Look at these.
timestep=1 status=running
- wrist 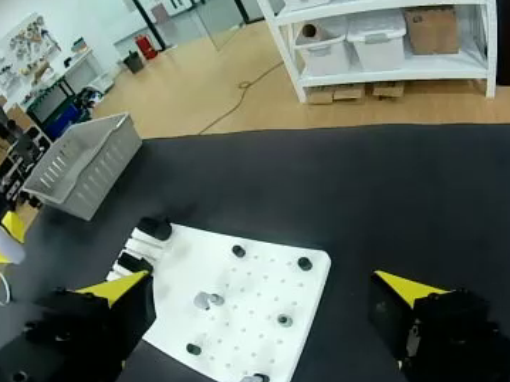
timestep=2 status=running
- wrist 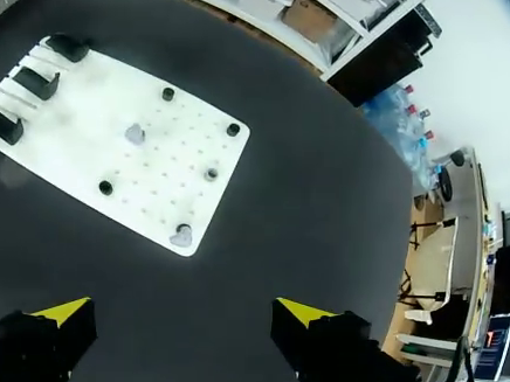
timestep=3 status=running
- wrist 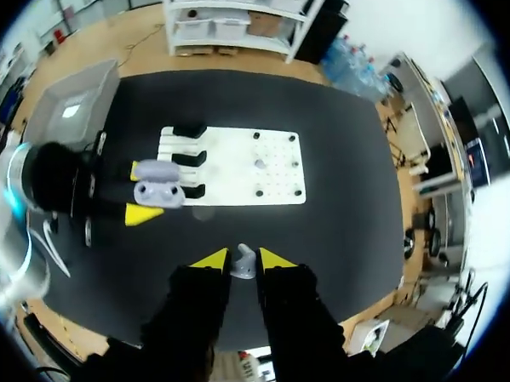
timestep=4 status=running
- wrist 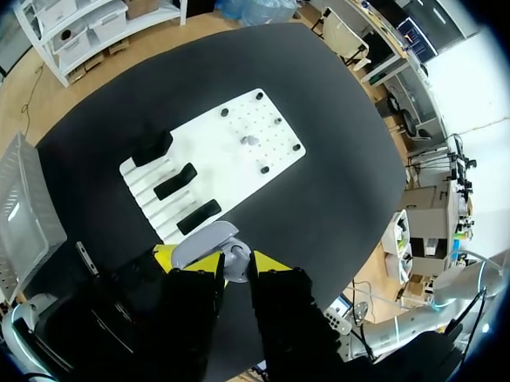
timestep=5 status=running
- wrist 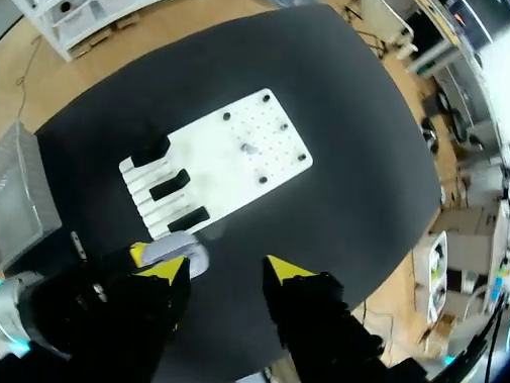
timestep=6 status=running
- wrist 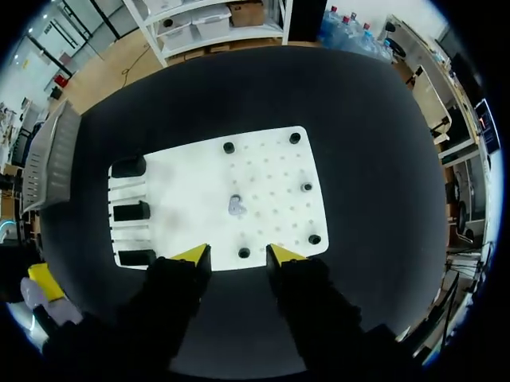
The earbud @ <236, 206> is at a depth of 15.8 cm.
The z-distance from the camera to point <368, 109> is 20.6 cm.
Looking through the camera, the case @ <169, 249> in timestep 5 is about 14.9 cm away.
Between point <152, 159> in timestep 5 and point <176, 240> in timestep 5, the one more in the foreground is point <176, 240> in timestep 5.
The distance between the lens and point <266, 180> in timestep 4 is 31.0 cm.
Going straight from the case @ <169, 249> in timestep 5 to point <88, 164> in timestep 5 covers 28.4 cm.
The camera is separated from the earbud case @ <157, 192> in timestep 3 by 15.0 cm.
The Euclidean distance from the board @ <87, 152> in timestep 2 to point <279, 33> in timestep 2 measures 158.8 cm.
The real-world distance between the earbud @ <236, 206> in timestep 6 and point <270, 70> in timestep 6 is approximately 22.3 cm.
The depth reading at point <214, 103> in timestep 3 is 36.5 cm.
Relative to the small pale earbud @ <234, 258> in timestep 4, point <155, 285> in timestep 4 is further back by 13.1 cm.
